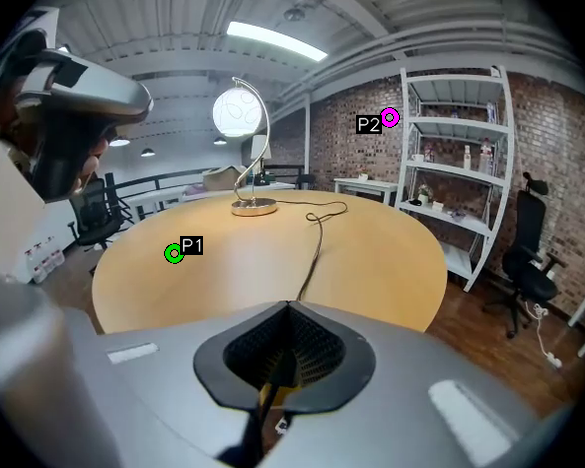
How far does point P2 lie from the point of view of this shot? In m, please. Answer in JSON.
{"answer_m": 1.53}
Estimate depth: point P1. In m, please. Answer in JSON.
{"answer_m": 0.23}
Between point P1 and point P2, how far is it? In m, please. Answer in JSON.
{"answer_m": 2.63}
